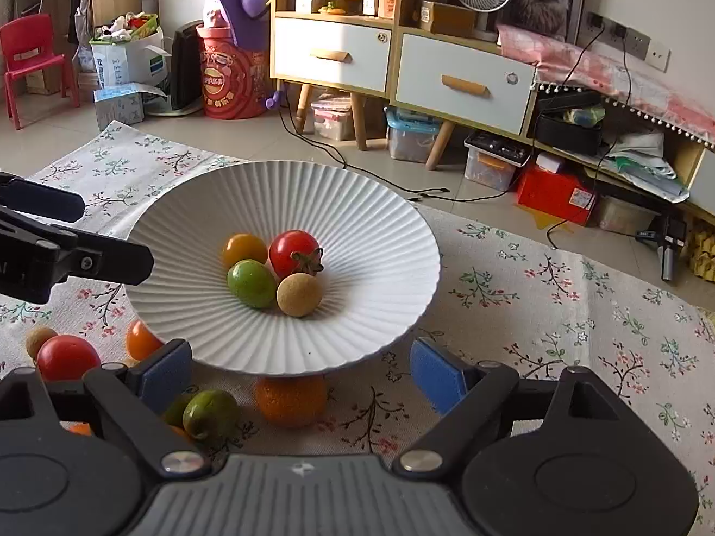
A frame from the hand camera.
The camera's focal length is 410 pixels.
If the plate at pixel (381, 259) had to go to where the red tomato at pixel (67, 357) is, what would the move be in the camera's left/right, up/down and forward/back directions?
Left 0.188 m, down 0.054 m, back 0.080 m
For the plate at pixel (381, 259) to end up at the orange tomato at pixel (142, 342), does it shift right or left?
Left
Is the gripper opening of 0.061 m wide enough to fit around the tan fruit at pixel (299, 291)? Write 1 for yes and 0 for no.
1
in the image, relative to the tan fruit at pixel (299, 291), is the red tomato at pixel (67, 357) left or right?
Left
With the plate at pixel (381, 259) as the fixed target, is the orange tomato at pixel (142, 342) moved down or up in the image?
Up
